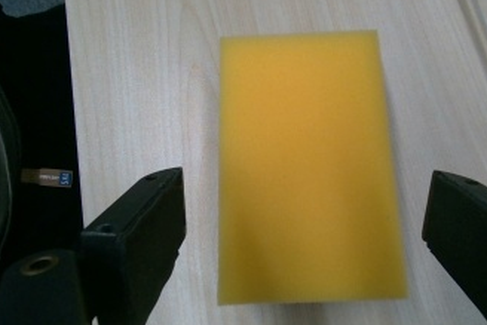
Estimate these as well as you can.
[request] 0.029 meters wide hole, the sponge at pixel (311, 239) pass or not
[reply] No
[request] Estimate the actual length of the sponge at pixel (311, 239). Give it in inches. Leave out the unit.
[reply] 4.2
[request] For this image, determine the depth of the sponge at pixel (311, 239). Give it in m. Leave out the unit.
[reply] 0.120
